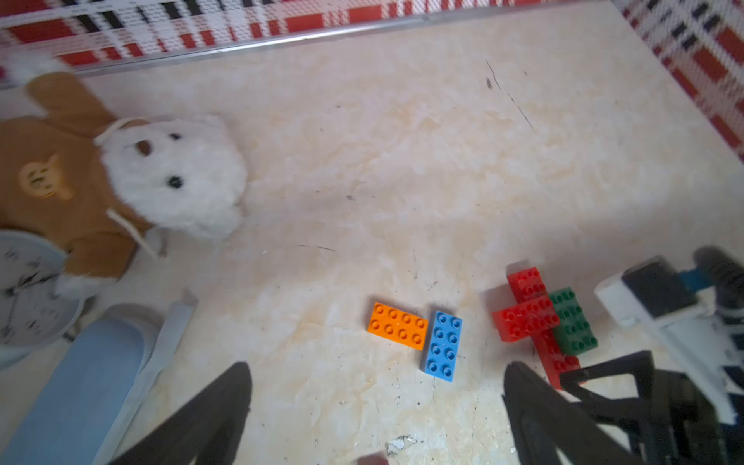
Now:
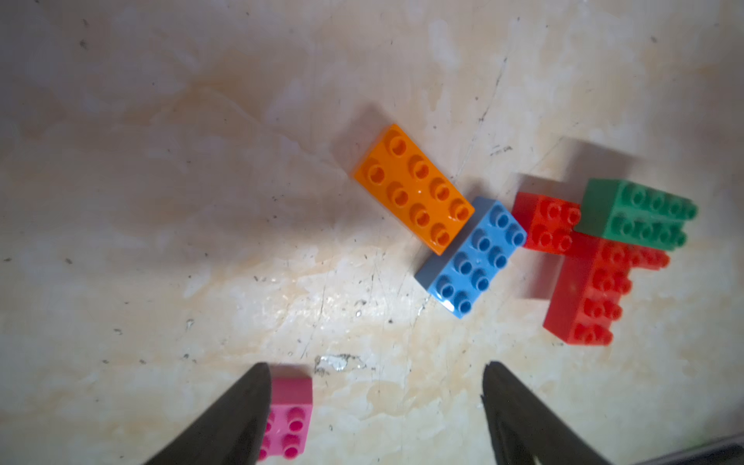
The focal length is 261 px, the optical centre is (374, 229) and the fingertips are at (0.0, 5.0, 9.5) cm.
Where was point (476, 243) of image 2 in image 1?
[436, 335]
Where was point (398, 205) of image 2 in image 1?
[390, 335]
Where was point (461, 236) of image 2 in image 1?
[428, 335]
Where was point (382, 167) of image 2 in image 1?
[378, 321]
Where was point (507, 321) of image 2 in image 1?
[492, 376]
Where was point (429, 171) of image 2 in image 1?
[397, 313]
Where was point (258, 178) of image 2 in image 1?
[329, 350]
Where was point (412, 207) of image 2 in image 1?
[398, 332]
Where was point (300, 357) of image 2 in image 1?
[376, 446]
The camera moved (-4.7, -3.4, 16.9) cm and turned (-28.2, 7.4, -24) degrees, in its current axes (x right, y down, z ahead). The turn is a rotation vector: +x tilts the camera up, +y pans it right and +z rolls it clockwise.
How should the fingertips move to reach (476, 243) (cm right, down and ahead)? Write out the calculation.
In image 1: (436, 335)
Lens distortion: small
With the camera's turn undone = (436, 335) rotated by (28.2, -7.4, 24) degrees = (380, 212)
Disparity in x = 380 - 476 = -96 px
Pixels from centre = 380 - 374 = 6 px
Depth = (focal length * move right - pixels from centre * move ahead) / disparity = (261 * (-4.7) - 6 * 16.9) / (-96) = (-1226.7 - 101.4) / (-96) = -1328.1 / (-96) = 13.8 cm
Right of the camera = (x - centre x) * depth / focal length = (476 - 374) * 13.8 / 261 = 5.4 cm
Down from the camera = (y - centre y) * depth / focal length = (243 - 229) * 13.8 / 261 = 0.7 cm
From the fingertips = (right, down, depth) - fingertips = (5.4, 0.7, 13.8) - (0.0, 5.0, 9.5) = (5.4, -4.3, 4.3) cm
Between the fingers? no
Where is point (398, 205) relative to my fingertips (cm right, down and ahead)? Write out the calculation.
In image 1: (390, 335)
Lens distortion: small, but non-square pixels can throw off triangulation
Depth by eye: about 12.9 cm
Right of the camera = (x - centre x) * depth / focal length = (398 - 374) * 12.9 / 261 = 1.2 cm
Down from the camera = (y - centre y) * depth / focal length = (205 - 229) * 12.9 / 261 = -1.2 cm
From the fingertips = (right, down, depth) - fingertips = (1.2, -1.2, 12.9) - (0.0, 5.0, 9.5) = (1.2, -6.2, 3.4) cm
Between the fingers? no
